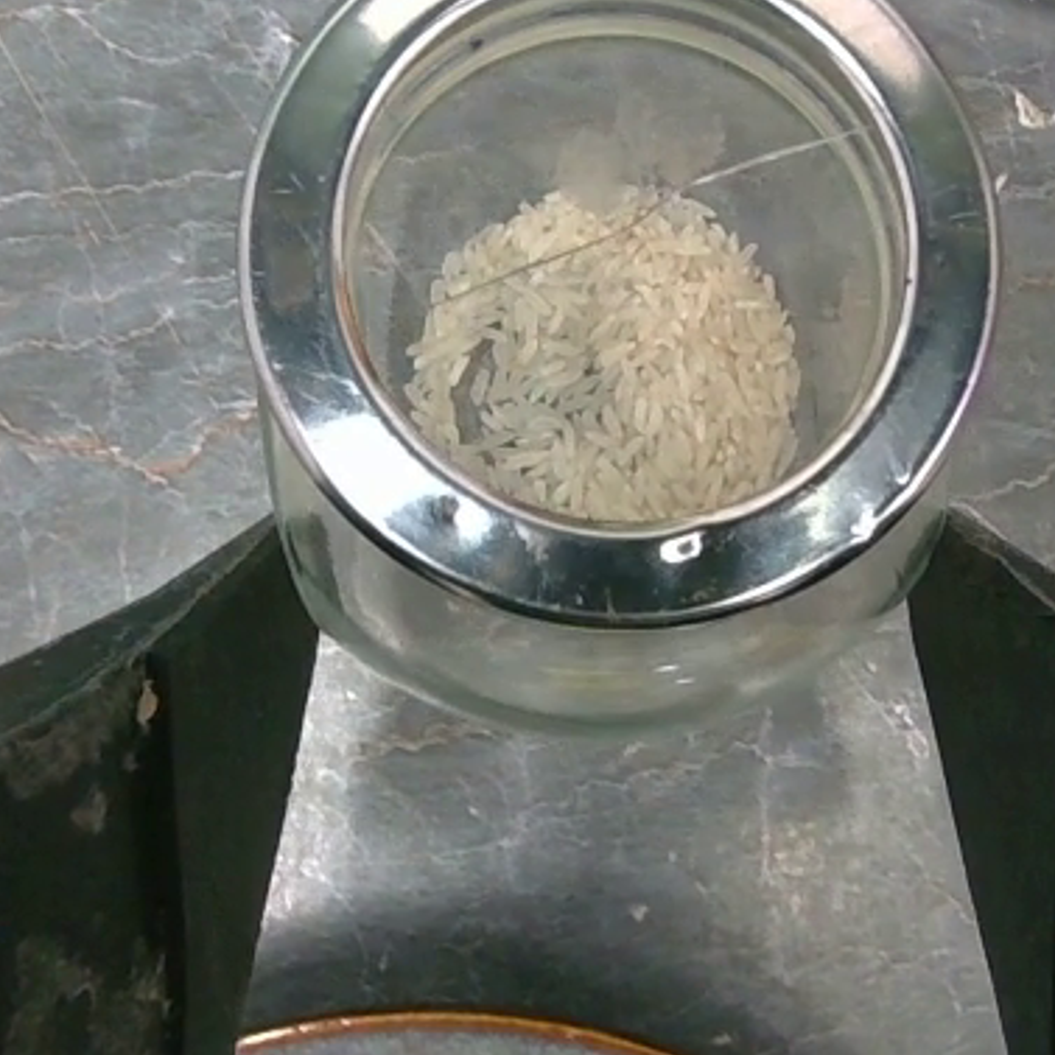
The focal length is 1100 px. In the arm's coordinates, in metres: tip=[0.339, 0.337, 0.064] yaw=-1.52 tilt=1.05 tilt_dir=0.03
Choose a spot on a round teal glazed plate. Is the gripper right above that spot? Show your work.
Round teal glazed plate: pixel (449, 1034)
Going straight down, the gripper lands at: (616, 541)
Error right in the picture ≈ -0.025 m
Error up in the picture ≈ -0.072 m
Picture right, in the arm's axes = (cos(yaw), sin(yaw)) = (cos(-1.52), sin(-1.52)) = (0.051, -0.999)
Picture up, in the arm's axes = (-sin(yaw), cos(yaw)) = (0.999, 0.051)
Move = error right × picture right + error up × picture up = -0.025 × (0.051, -0.999) + (-0.072) × (0.999, 0.051) = (-0.073, 0.021) m
New position = tip + move = (0.339, 0.337) + (-0.073, 0.021) = (0.266, 0.358) m
Length of the move = √((-0.073)² + 0.021²) = 0.076 m
Lined up (within 0.02 m)? 0.076 ≥ 0.02, so no
